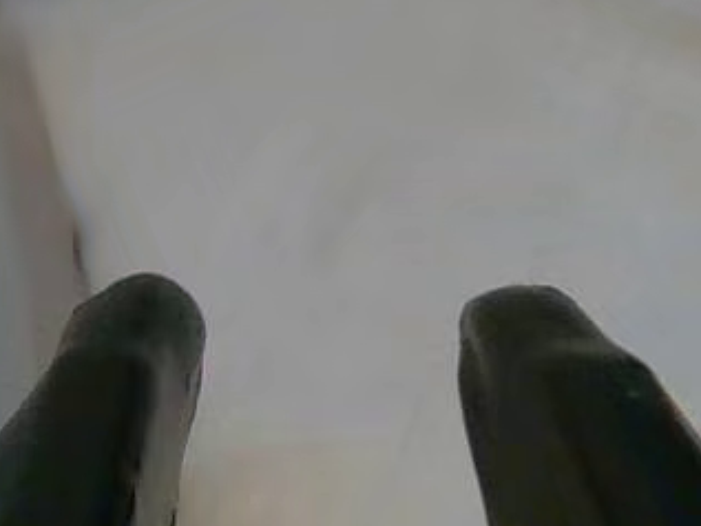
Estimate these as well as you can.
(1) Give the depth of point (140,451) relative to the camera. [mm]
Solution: Point (140,451) sits about 68 mm away.
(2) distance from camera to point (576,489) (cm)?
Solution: The depth is 7.0 cm.
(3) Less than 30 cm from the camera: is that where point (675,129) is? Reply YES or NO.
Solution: NO.
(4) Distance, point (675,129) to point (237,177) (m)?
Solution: Roughly 0.248 m.
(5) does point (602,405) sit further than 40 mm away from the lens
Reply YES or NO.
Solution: YES.
